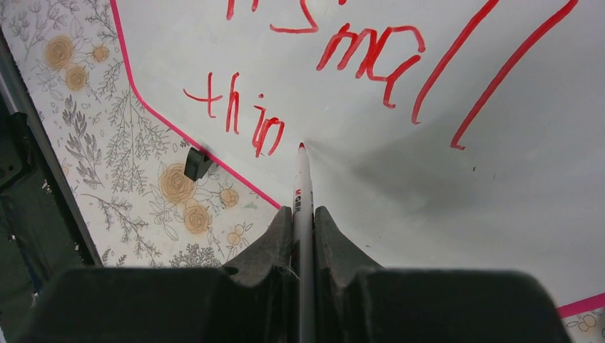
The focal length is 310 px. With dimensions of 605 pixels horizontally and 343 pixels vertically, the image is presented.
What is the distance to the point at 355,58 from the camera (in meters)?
0.144

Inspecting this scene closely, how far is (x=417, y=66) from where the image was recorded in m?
0.130

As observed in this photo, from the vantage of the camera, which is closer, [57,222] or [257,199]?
[257,199]

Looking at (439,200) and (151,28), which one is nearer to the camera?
(439,200)

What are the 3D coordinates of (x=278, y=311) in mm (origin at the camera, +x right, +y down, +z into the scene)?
(-6, 29, 66)

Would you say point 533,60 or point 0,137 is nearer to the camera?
point 533,60

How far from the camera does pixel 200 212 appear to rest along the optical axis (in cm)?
29.8

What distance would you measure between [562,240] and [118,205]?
35.7 cm

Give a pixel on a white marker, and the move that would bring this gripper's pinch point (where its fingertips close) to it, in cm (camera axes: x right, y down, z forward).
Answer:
(302, 189), offset (0.0, -1.2, 0.1)

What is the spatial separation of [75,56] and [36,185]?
5.87 inches

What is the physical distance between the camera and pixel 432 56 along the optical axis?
12.5cm

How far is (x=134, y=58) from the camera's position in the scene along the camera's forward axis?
0.818 ft

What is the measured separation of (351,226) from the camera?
0.217 metres

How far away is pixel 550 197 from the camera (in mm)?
130

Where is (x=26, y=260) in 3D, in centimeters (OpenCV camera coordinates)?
(-30.1, 9.2, 32.9)

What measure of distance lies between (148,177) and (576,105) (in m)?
0.328

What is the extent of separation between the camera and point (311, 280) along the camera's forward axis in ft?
0.318

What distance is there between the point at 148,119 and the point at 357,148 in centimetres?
24.3
